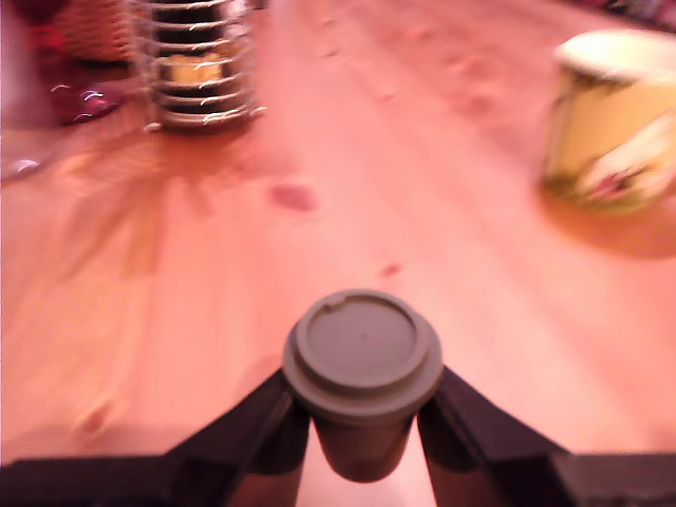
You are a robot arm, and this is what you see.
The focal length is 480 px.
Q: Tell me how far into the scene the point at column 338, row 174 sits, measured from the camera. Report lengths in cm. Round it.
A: roughly 32 centimeters
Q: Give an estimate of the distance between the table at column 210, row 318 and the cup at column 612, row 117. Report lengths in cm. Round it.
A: roughly 22 centimeters
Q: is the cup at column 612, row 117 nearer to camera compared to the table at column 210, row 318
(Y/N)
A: N
